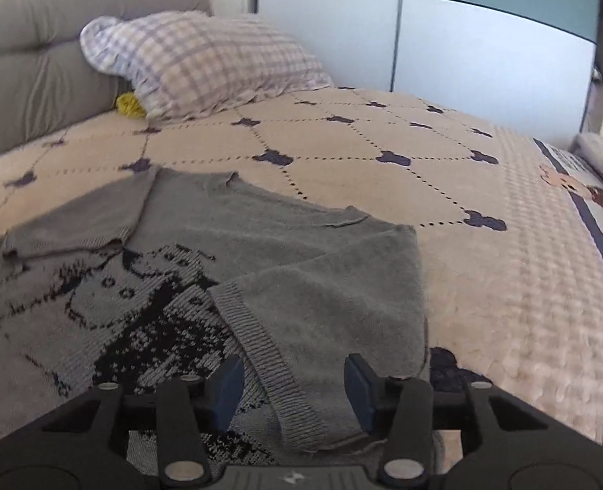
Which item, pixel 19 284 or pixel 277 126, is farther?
pixel 277 126

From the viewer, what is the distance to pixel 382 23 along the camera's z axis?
1.41 metres

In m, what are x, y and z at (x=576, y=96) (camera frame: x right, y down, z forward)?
(1.146, -0.644, 1.148)

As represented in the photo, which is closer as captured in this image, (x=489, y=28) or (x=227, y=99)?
(x=227, y=99)

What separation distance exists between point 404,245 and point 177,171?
30.5cm

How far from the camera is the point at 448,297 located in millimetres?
287

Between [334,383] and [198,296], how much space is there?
116 millimetres

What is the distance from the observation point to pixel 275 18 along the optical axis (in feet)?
5.27

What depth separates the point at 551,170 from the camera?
64.7 centimetres

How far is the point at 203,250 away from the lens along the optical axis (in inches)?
12.09

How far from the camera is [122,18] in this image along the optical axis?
80.4 centimetres

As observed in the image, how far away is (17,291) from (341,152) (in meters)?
0.50

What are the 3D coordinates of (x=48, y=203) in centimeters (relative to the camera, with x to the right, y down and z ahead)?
(-32.0, -5.9, 39.2)

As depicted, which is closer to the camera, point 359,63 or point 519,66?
point 519,66

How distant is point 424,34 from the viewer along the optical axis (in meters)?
1.35

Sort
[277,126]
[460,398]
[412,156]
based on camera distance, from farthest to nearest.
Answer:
[277,126], [412,156], [460,398]

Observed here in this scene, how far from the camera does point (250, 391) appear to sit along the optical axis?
0.20 m

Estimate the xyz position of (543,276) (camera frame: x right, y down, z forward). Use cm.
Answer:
(24.8, 2.7, 32.3)

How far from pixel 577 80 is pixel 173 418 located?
1734 millimetres

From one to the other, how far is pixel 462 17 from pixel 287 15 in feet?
2.70

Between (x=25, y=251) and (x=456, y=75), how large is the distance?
5.249ft

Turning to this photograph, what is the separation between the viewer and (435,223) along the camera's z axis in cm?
40.7

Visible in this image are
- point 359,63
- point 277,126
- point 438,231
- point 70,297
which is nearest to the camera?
point 70,297
